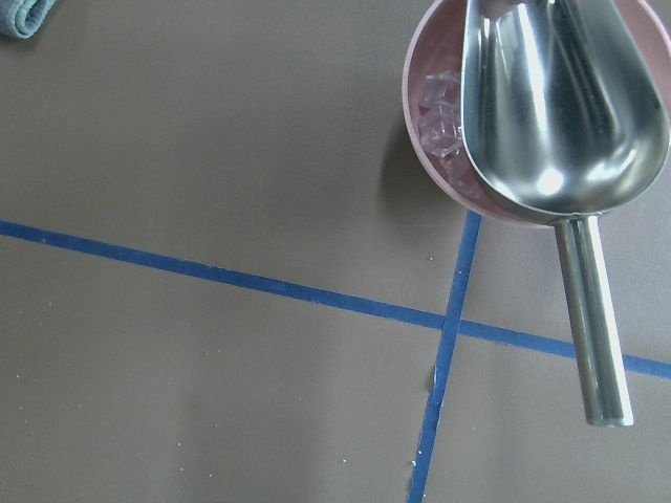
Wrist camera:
Quick sanity check: the spot at (171, 352) more than 51 cm out from the camera? Reply YES or NO.
NO
Locate a metal scoop and estimate the distance from the camera (centimeters).
(545, 104), 25 cm
